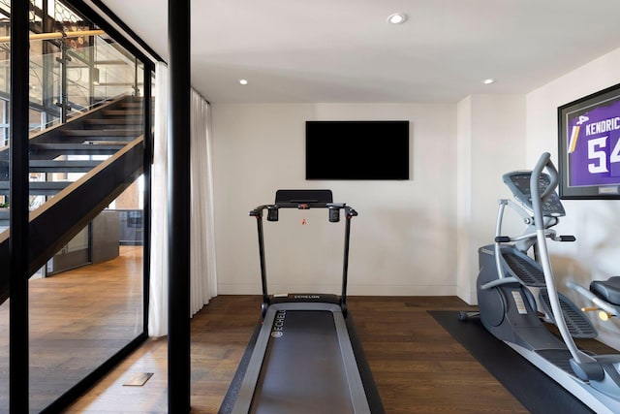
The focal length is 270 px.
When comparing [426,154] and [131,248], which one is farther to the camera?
[426,154]

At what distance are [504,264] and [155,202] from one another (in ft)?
10.9

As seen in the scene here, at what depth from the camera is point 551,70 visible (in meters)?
2.84

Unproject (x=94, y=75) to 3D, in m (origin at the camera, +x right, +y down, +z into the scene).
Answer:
(-1.76, -1.07, 2.23)

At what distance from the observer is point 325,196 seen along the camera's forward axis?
2.63 meters

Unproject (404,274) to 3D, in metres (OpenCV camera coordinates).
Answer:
(1.30, 0.93, 3.77)

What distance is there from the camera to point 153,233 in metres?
2.57

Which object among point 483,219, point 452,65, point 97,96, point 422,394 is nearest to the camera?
point 422,394

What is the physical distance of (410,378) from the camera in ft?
6.80

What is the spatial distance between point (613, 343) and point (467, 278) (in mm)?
1310

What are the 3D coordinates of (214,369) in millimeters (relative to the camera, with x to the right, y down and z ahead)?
(-756, 1289, 2168)

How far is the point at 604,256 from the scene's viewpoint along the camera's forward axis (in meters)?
2.55

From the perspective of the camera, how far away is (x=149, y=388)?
197 centimetres

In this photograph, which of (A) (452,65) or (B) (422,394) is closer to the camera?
(B) (422,394)

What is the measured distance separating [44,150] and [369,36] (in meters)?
2.46

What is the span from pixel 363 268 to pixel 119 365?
280 cm

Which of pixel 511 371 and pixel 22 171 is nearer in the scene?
pixel 22 171

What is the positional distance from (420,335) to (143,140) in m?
3.34

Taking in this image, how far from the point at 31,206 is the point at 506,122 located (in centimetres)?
467

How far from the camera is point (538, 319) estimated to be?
8.00ft

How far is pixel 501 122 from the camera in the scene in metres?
3.50

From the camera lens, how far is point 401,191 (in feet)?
12.4

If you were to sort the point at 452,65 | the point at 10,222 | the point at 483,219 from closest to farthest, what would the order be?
the point at 10,222 → the point at 452,65 → the point at 483,219
